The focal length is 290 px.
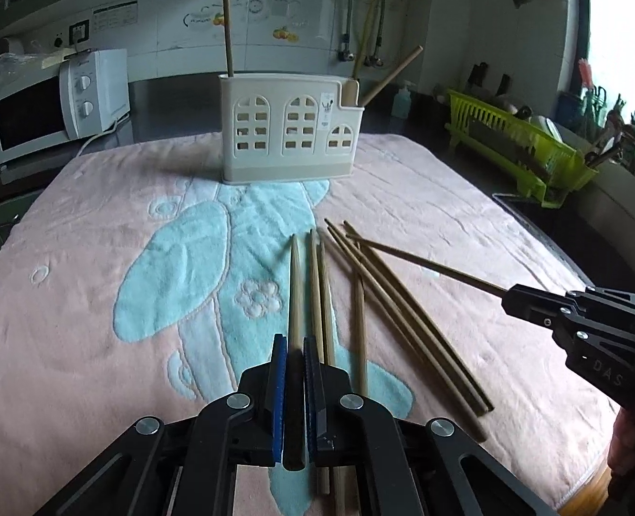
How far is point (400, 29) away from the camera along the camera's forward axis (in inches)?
37.25

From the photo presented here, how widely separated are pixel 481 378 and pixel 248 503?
0.615 ft

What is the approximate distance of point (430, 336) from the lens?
0.700 ft

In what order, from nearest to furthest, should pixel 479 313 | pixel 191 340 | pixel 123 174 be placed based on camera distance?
pixel 191 340 < pixel 479 313 < pixel 123 174

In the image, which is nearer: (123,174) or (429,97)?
(123,174)

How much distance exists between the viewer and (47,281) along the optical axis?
0.642 feet

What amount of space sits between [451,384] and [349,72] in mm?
1222

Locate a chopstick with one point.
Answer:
(295, 295)

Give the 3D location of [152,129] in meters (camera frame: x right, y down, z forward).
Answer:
(-0.422, -0.341, 0.625)

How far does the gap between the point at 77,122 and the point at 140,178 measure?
47.5 centimetres

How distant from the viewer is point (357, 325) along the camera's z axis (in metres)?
0.219

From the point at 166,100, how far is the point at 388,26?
0.942 metres

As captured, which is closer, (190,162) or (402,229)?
(402,229)

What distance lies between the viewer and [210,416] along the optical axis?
0.061 meters

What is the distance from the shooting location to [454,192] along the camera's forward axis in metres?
0.453

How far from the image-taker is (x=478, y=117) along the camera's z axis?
0.691 meters

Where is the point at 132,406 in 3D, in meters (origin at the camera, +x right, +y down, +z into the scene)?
(-0.114, 0.092, 0.140)

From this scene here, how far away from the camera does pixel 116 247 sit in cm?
24.7
